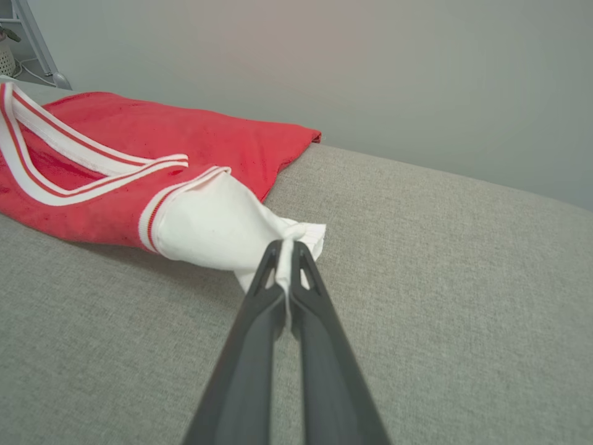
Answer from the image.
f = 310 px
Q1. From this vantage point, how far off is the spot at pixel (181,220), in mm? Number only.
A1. 152

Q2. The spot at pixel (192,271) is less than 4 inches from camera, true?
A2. nope

